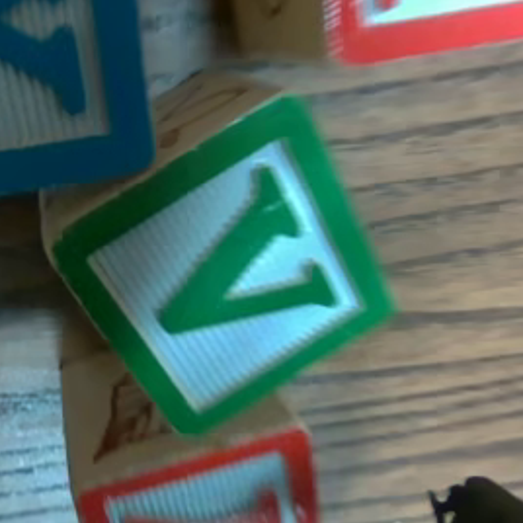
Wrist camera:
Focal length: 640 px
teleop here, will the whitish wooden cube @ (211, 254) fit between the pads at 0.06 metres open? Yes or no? Yes.
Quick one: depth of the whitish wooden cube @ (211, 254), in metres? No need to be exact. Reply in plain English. The camera is separated from the whitish wooden cube @ (211, 254) by 0.07 metres.
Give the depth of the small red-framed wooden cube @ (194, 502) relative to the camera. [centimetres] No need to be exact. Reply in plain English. From the viewpoint of this photo, the small red-framed wooden cube @ (194, 502) is 8 centimetres away.
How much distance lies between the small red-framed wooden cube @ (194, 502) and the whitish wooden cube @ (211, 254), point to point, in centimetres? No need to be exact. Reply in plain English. As the crow flies, the small red-framed wooden cube @ (194, 502) to the whitish wooden cube @ (211, 254) is 3 centimetres.
